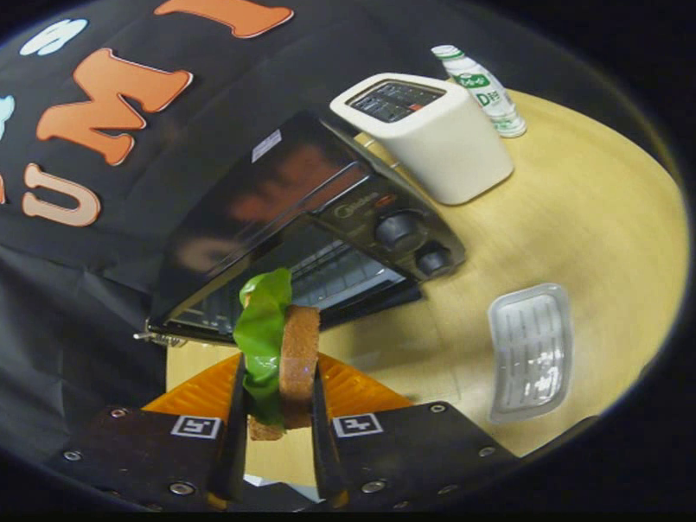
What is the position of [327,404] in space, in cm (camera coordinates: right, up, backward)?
(-0.2, -6.2, -8.5)

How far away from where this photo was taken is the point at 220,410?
0.07m

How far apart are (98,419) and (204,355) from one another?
46.6 cm

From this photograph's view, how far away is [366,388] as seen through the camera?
0.10 m

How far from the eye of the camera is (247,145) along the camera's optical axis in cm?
45.3

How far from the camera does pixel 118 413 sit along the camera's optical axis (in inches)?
1.29

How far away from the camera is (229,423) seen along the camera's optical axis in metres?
0.06

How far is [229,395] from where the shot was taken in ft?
0.26

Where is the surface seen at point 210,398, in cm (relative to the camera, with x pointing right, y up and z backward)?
(-5.4, -6.4, -7.3)

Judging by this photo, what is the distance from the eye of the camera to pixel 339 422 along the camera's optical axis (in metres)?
0.07

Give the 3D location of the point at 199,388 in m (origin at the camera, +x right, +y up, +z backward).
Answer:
(-0.064, -0.063, -0.078)

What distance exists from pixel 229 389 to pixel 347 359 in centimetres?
20.9

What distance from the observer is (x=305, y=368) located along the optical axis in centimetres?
10.1

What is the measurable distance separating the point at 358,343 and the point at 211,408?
0.742 feet

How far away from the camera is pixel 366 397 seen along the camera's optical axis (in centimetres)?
9.1
